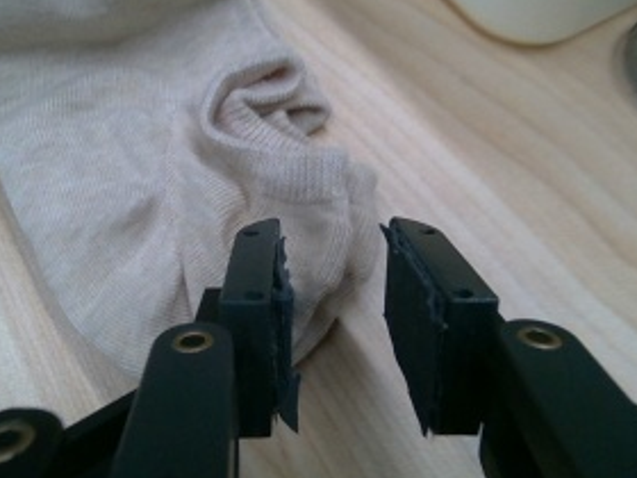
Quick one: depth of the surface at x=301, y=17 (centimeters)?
16.9
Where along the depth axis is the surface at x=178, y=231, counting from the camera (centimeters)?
10.7
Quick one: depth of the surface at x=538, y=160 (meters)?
0.153
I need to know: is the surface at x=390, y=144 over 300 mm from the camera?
no
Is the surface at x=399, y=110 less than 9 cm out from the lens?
no
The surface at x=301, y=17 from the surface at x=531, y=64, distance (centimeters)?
8.0
